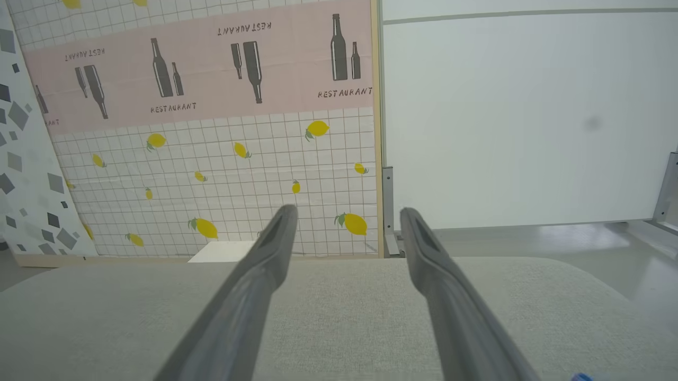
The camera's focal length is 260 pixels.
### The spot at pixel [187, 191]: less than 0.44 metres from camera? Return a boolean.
false

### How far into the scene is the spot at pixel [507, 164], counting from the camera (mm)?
1023 millimetres

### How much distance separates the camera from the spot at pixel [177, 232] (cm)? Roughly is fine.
106 centimetres

